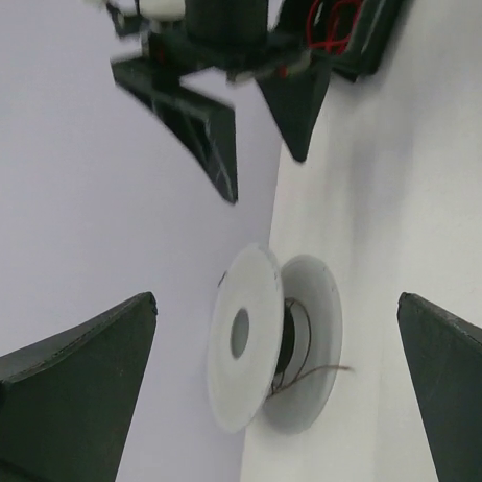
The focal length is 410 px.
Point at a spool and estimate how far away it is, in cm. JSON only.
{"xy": [275, 329], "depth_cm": 36.1}
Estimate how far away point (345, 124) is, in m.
0.45
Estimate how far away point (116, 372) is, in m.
0.11
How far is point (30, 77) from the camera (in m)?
0.49
